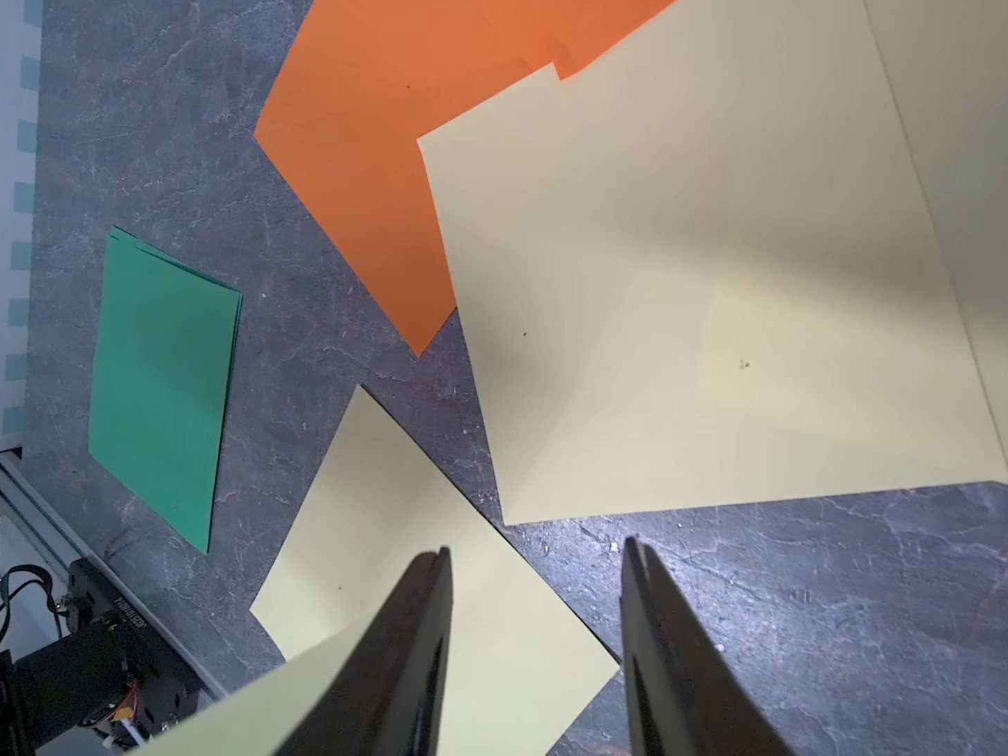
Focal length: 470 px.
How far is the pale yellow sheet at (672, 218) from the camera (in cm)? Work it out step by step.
True span ≈ 18.3 cm
Edge pixels: (620, 44), (758, 500)
Apparent span = √((758 − 620)² + (500 − 44)²) = 476 px
Depth = focal length × true span / apparent span = 470 × 18.3 / 476 = 18.1 cm
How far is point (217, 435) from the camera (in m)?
0.341
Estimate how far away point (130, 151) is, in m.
0.386
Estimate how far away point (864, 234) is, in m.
0.164
